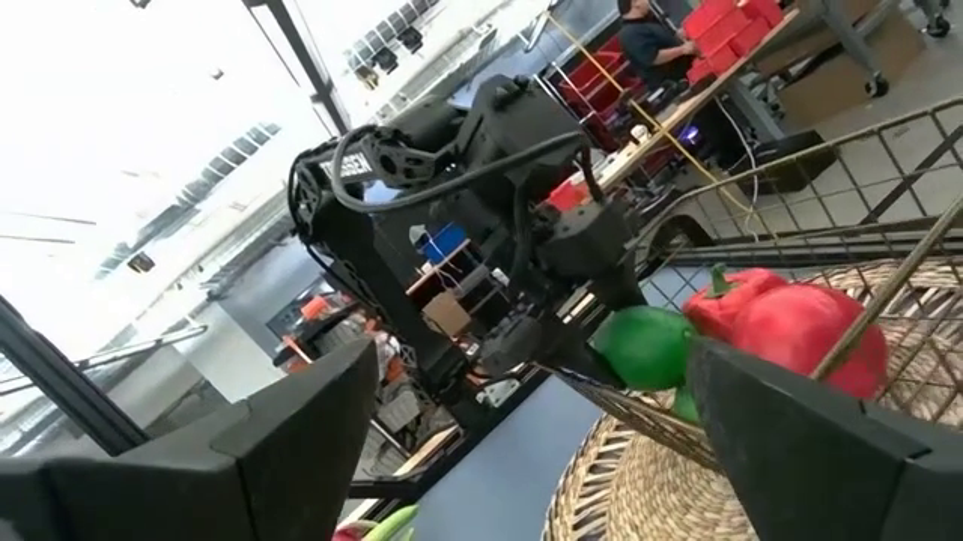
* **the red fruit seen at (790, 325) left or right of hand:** right
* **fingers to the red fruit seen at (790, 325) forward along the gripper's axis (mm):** 157
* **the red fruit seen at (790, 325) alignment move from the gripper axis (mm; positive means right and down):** (168, 72)
